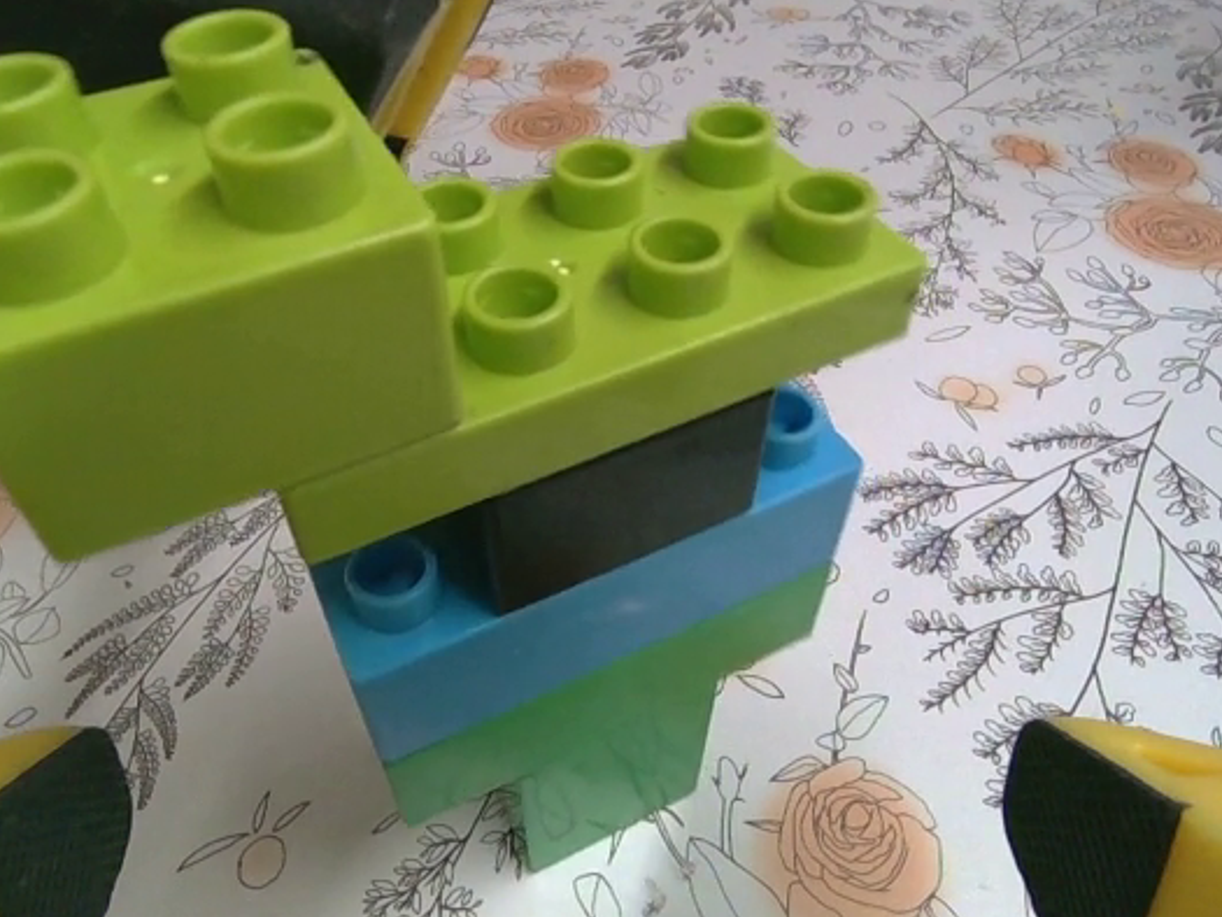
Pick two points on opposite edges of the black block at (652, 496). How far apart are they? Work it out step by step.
True size ≈ 3.0 cm
Edge pixels: (487, 560), (759, 455)
Size in pixels = √((759 − 487)² + (560 − 455)²) = 292 px
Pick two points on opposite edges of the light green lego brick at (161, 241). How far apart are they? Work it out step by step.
True size ≈ 3.3 cm
Edge pixels: (110, 91), (247, 494)
Size in pixels = √((247 − 110)² + (494 − 91)²) = 426 px
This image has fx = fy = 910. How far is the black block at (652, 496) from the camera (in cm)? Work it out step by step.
Distance = focal length × true size ÷ size in pixels = 910 × 3.0 ÷ 292 = 9.3 cm
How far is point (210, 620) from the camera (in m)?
0.18
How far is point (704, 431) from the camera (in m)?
0.09
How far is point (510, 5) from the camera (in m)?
0.40
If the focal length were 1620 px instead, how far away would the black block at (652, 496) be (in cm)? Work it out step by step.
Distance = focal length × true size ÷ size in pixels = 1620 × 3.0 ÷ 292 = 16.6 cm
